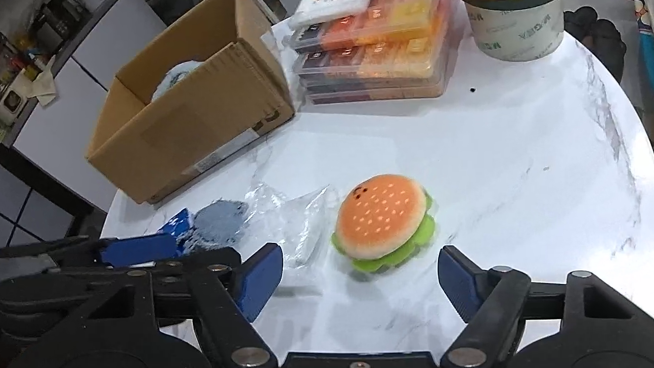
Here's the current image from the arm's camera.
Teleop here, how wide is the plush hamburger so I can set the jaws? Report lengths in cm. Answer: 6.1 cm
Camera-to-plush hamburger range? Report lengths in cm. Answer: 20.9 cm
